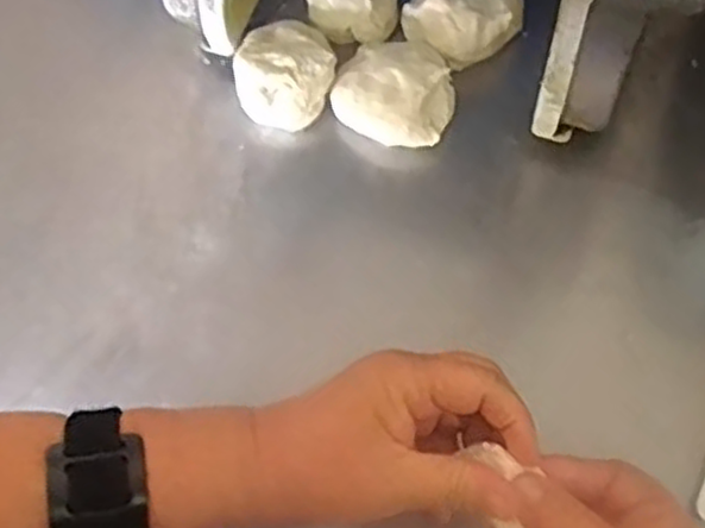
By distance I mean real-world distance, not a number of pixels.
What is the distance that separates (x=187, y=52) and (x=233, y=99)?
50mm

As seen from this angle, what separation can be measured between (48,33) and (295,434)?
0.414m

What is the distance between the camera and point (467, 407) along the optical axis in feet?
1.139

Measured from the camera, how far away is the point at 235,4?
53.6 centimetres

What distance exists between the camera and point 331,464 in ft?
1.128

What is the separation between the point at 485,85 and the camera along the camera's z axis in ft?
1.847

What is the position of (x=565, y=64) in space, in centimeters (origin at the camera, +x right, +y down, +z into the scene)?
(11.9, -11.1, 46.0)

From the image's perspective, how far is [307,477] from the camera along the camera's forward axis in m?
0.344

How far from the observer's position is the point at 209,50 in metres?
0.561

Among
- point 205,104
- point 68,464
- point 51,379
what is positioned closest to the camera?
point 68,464

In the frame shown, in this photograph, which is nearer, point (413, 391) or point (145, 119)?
point (413, 391)

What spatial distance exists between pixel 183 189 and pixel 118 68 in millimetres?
114

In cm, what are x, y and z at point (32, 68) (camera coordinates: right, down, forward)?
(-22.4, -13.9, 61.5)

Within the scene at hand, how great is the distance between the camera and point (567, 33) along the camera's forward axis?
0.444 metres

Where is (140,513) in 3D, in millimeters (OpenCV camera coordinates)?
(-83, 98, 349)

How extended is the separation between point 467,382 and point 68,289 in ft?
0.967

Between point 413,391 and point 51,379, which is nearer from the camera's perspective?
point 413,391

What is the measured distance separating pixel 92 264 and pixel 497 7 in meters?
0.300

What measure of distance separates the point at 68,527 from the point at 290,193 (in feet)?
0.858

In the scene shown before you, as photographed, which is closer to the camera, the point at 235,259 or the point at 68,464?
the point at 68,464

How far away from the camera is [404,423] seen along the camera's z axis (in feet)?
1.148

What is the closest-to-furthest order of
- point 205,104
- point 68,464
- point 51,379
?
point 68,464 → point 51,379 → point 205,104

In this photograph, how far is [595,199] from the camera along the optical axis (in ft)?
2.271
